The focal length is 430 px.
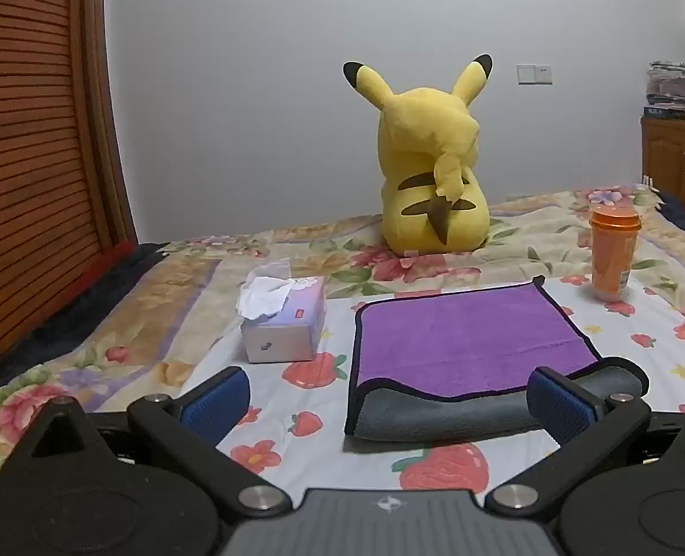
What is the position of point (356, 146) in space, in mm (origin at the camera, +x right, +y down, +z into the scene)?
(53, -565, 1790)

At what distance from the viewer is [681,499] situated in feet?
0.15

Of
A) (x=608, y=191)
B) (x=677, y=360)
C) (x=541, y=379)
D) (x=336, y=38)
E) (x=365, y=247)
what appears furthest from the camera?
(x=336, y=38)

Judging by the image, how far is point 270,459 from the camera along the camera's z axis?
0.37m

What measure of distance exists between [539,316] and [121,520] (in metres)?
0.58

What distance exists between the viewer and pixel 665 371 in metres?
0.38

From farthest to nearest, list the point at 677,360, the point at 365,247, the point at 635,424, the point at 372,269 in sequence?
1. the point at 365,247
2. the point at 372,269
3. the point at 677,360
4. the point at 635,424

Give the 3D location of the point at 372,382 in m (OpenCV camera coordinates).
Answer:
(0.026, 0.096, 0.387)

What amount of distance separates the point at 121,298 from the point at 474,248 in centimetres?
73.3

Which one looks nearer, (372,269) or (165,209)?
(372,269)

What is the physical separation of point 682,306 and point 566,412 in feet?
2.05

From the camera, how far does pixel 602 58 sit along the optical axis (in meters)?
1.54

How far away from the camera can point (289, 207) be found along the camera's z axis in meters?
1.91

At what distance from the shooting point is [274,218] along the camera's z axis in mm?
1927

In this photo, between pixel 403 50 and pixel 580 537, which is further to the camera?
pixel 403 50

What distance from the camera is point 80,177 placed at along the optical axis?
840mm

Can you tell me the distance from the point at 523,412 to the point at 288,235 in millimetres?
881

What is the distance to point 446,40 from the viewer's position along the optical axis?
1598mm

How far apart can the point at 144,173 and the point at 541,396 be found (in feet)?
6.86

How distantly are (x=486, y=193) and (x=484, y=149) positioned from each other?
203mm

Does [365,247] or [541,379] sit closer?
[541,379]

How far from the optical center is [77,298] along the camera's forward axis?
729mm

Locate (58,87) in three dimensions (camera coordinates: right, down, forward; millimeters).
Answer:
(-644, -411, 731)
